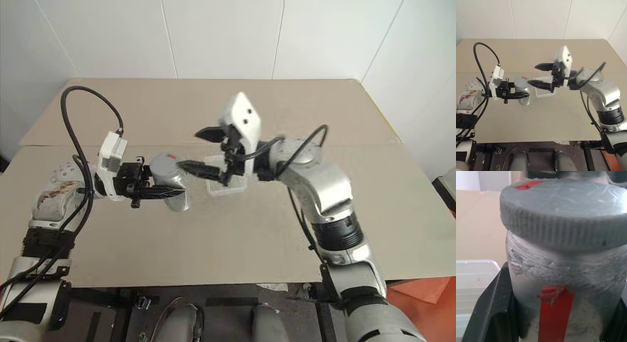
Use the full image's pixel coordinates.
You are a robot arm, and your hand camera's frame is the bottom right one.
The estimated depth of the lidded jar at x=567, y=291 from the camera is 56 mm.
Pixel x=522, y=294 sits 61 mm from the camera.
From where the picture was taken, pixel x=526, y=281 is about 58 mm away.
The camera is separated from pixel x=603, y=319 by 64 mm.
